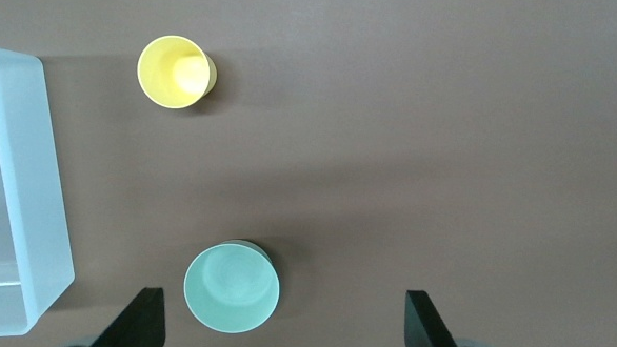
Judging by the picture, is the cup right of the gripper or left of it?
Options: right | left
left

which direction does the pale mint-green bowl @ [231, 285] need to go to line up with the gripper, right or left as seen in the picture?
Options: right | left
right

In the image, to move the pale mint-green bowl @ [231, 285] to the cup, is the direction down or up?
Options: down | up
up

